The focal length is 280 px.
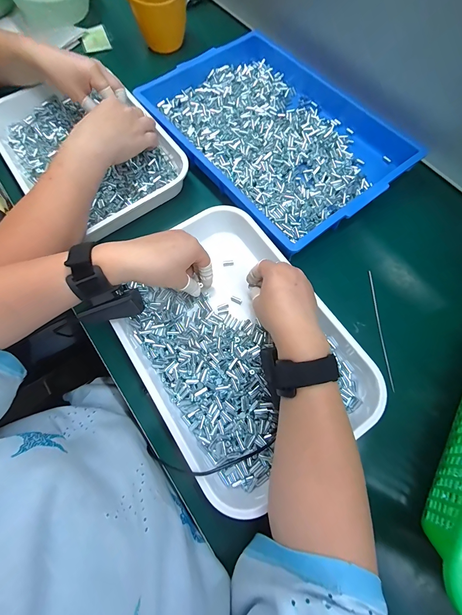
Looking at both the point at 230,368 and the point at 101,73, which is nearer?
the point at 230,368

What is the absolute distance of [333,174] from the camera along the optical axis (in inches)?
17.75

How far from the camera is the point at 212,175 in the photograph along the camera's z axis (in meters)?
0.448

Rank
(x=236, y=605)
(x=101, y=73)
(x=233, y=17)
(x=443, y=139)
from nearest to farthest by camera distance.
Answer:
(x=236, y=605) < (x=101, y=73) < (x=443, y=139) < (x=233, y=17)

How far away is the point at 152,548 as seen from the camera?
0.766 feet

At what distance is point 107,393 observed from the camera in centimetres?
46.8

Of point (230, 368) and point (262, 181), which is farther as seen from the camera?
point (262, 181)

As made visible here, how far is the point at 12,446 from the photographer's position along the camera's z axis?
278 millimetres

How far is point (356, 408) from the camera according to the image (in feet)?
1.103

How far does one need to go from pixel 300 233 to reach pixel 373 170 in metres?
0.199

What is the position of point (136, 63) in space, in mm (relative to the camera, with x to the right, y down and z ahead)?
(-217, -559, 630)

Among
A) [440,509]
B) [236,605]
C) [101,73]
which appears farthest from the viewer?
[101,73]

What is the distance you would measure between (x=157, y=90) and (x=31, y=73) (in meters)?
0.233

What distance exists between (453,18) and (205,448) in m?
0.718

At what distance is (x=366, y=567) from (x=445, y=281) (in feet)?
1.256

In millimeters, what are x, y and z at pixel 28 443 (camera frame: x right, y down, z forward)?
(-216, 145, 295)

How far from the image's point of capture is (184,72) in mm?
515

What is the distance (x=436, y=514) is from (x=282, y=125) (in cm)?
57.7

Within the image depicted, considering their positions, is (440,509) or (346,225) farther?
(346,225)

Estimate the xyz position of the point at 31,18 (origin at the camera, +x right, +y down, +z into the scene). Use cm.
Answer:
(-44.7, -64.9, 61.9)

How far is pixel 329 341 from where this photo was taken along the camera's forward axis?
35.9cm

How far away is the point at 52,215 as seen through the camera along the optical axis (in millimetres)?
353

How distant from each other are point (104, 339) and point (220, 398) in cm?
16.4
